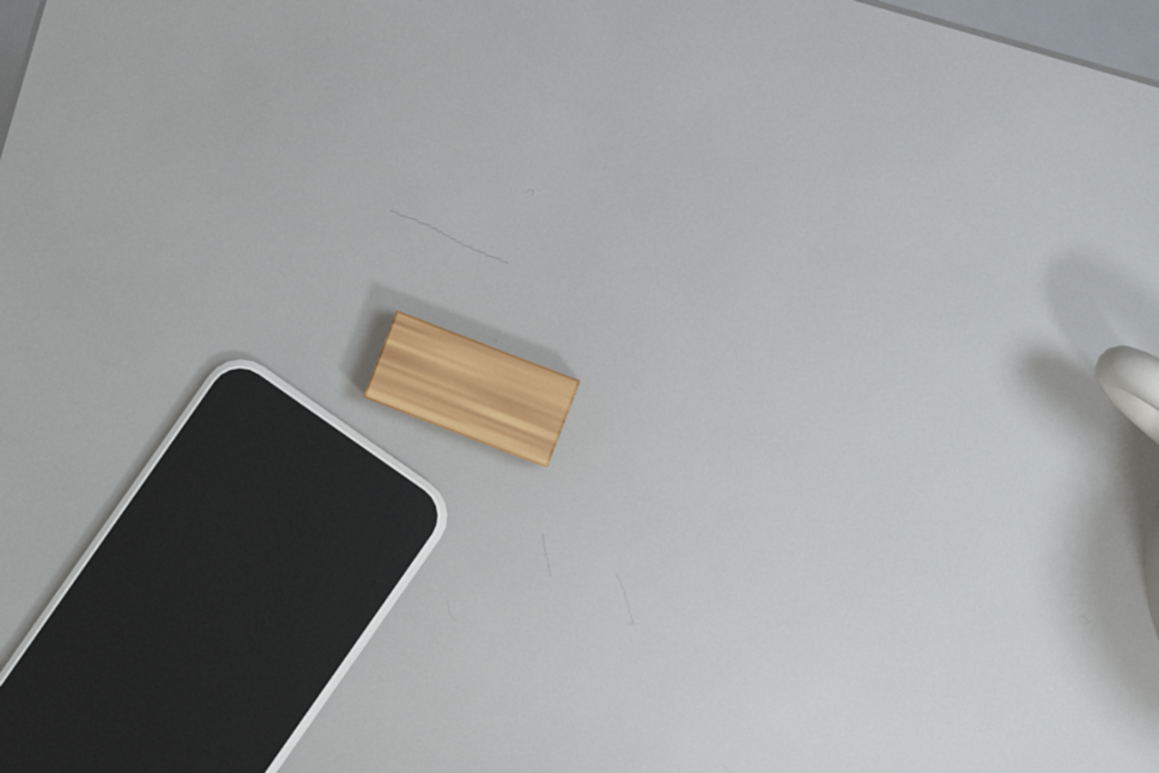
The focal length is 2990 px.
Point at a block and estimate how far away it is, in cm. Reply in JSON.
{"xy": [472, 388], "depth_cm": 70.8}
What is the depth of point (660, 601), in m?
0.73
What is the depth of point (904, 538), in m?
0.73
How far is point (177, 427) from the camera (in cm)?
72.0
